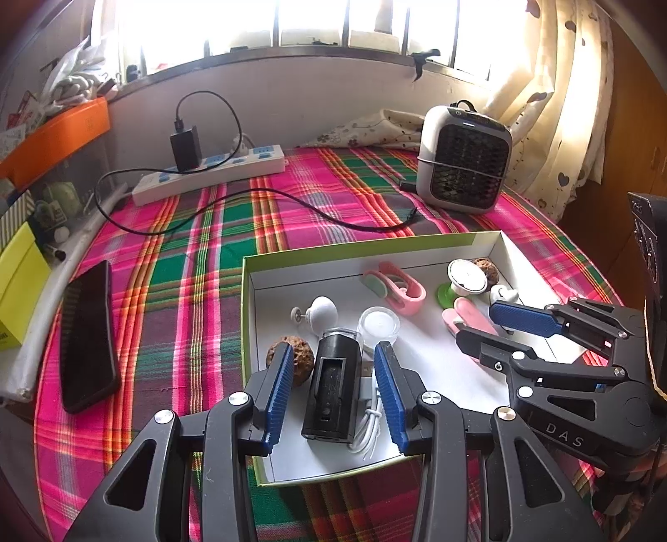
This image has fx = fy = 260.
- From the camera's point of view, is the spot at pixel (450,296) or the spot at pixel (328,337) farther away?
- the spot at pixel (450,296)
- From the camera's point of view, is the spot at pixel (479,246) or the spot at pixel (192,219) farther away?
- the spot at pixel (192,219)
- From the camera's point of view, is the spot at pixel (497,186) or the spot at pixel (216,149) farther away?
- the spot at pixel (216,149)
